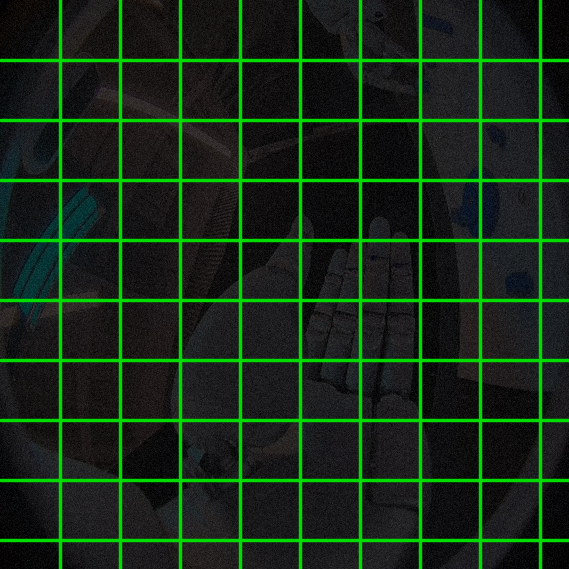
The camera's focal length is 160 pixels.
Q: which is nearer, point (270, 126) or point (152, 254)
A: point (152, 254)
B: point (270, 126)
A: B
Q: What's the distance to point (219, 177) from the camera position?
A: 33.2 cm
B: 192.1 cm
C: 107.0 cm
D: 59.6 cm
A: B
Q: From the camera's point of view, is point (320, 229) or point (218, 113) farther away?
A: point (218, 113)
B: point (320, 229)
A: A
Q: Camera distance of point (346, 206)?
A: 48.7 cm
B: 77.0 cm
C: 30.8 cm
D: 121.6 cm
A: B
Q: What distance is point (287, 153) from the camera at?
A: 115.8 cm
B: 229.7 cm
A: A
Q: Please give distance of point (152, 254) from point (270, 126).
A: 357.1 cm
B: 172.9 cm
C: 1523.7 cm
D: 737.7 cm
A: B
